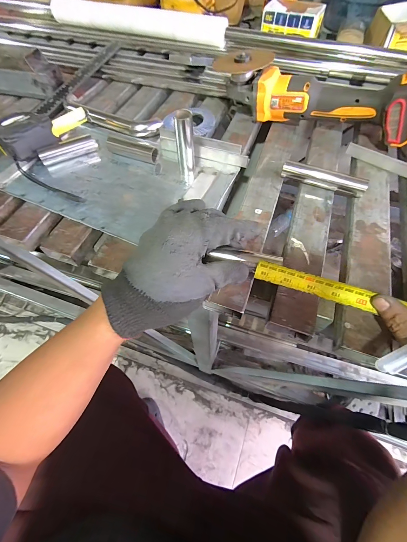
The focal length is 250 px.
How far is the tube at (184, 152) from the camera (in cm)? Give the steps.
Edges: (183, 109), (187, 185)
Real span: about 10.9 cm
Span in the image = sqrt((187 - 183)^2 + (185 - 109)^2) = 76 px
Depth = focal length * real span / span in the image = 250 * 10.9 / 76 = 35.9 cm
